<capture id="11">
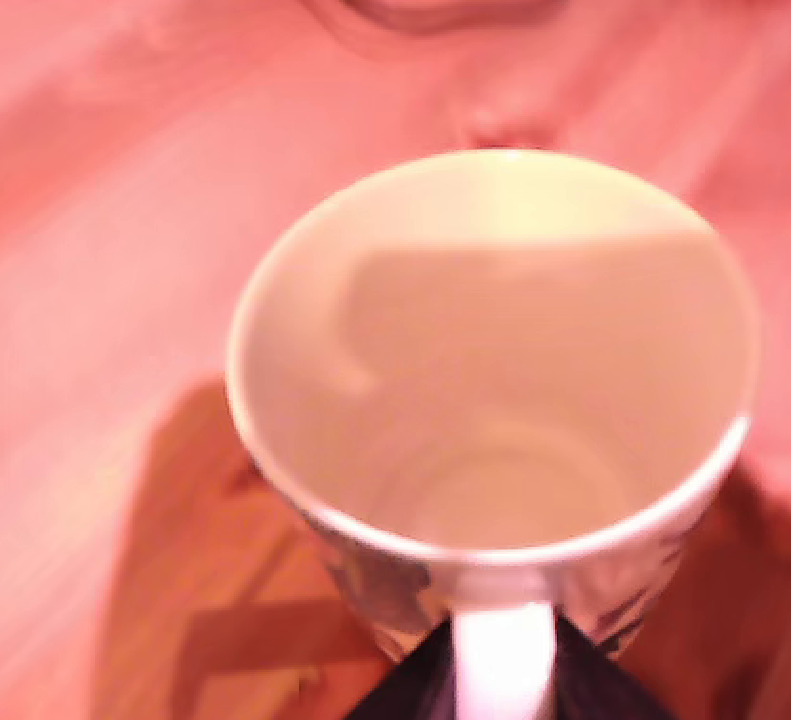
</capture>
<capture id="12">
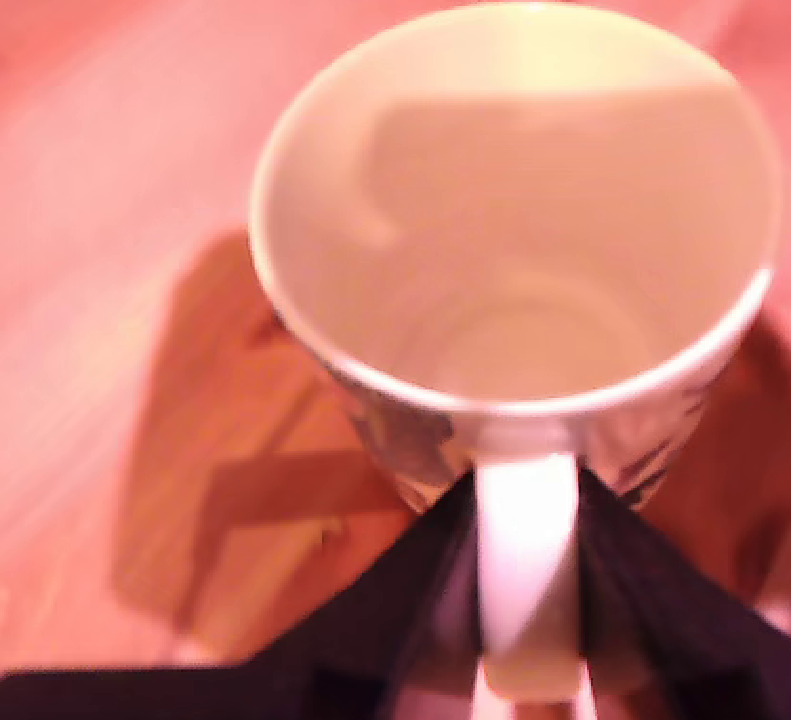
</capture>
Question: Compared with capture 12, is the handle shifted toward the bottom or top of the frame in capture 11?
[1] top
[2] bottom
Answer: [2]

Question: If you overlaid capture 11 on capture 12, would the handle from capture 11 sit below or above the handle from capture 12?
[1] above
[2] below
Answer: [2]

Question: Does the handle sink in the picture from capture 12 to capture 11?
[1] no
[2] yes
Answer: [2]

